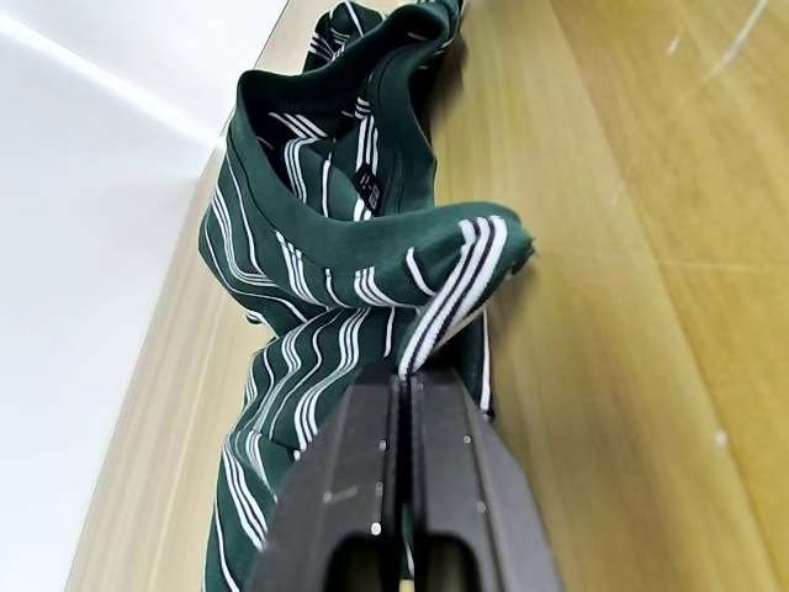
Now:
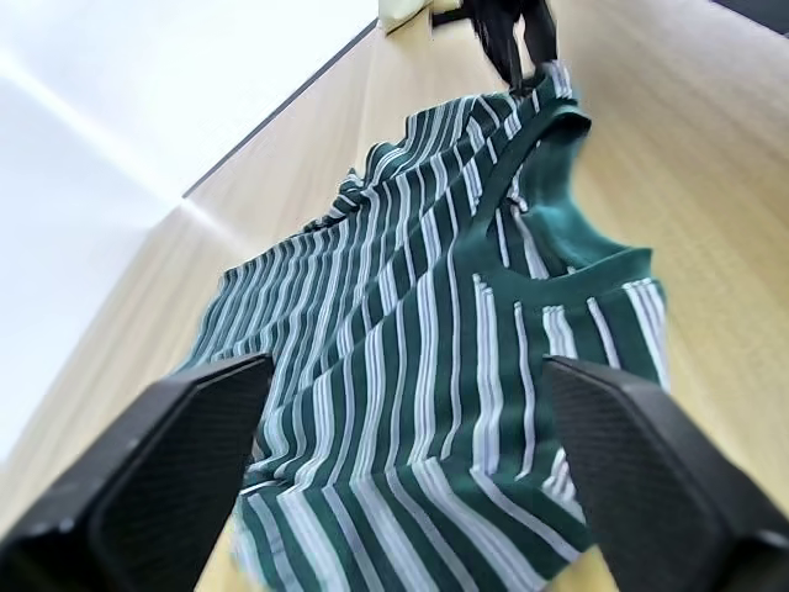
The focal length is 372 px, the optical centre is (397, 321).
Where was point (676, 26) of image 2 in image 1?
out of view
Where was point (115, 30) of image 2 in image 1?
out of view
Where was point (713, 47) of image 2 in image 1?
out of view
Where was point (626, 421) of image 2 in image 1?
on the gripper
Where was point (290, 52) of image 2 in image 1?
out of view
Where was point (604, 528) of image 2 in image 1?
on the gripper
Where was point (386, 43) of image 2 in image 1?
out of view
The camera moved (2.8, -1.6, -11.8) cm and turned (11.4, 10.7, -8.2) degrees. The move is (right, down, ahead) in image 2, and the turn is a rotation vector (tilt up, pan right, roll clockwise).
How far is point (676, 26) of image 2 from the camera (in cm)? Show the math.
Match in image 1: out of view, so can't triangulate
Depth by eye ≈ 24.0 cm
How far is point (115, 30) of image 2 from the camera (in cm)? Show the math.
Match in image 1: out of view, so can't triangulate
Depth by eye ≈ 68.1 cm
